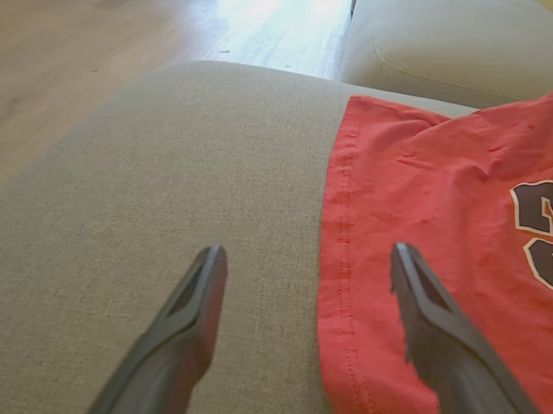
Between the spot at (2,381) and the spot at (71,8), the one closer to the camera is the spot at (2,381).
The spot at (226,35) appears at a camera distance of 1.511m.
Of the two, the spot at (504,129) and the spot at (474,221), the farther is the spot at (504,129).
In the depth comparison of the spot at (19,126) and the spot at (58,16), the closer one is the spot at (19,126).
